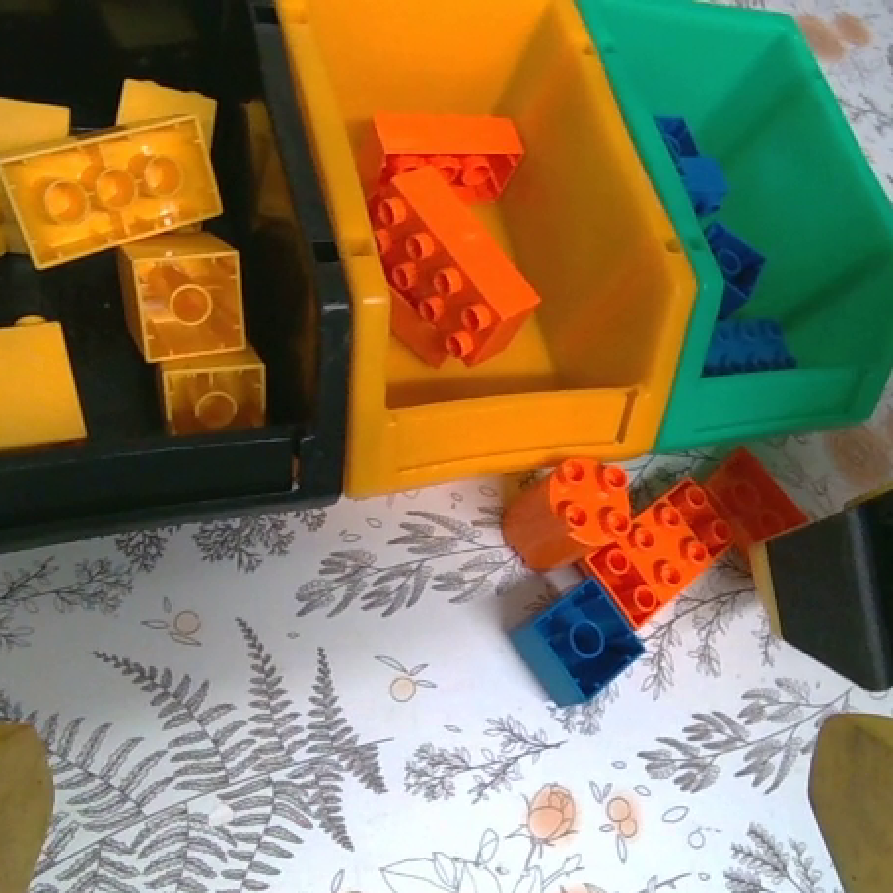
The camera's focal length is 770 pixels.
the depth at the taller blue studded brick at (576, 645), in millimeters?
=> Its depth is about 269 mm.
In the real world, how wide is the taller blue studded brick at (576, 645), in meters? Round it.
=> Just about 0.04 m.
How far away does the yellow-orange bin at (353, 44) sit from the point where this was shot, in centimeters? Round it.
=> Close to 28 cm.
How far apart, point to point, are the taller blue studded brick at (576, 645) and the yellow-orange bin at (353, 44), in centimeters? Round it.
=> It's about 23 cm.
